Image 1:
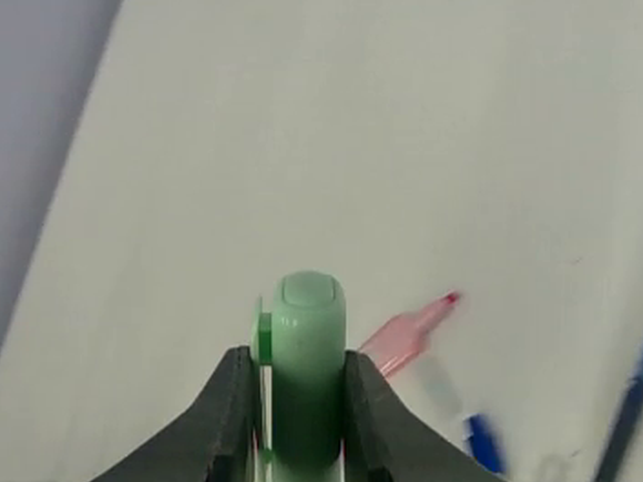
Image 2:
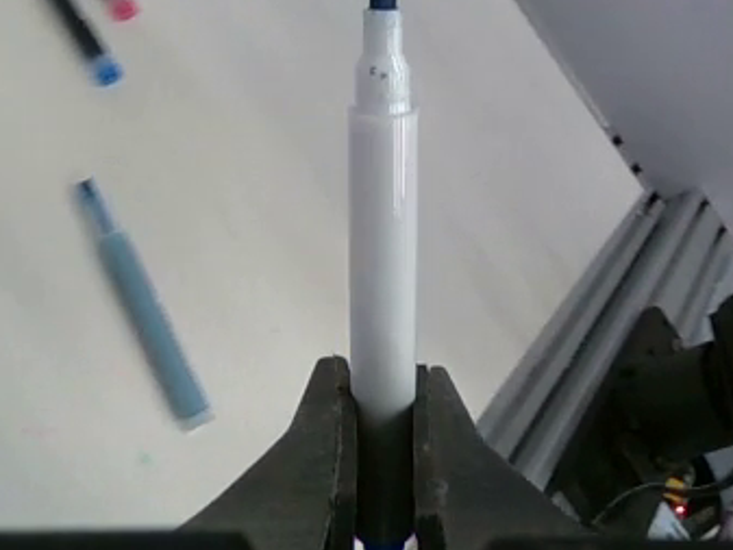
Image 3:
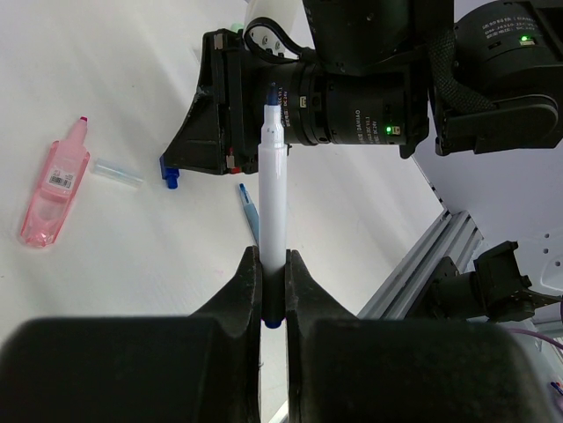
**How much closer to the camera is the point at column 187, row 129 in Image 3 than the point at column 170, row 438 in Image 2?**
4.3cm

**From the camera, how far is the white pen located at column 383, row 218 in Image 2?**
10.7cm

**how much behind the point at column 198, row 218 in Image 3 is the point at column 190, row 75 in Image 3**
6.8cm

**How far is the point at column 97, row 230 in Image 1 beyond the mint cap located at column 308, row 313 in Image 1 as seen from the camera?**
57.1cm

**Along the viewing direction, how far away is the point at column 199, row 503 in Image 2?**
31.7cm

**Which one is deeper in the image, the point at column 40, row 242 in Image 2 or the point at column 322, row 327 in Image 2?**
the point at column 322, row 327 in Image 2

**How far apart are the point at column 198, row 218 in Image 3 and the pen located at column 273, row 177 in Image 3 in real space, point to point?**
22.8cm

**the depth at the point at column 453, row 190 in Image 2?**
50.8cm

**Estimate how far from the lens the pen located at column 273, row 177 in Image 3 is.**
10.6cm

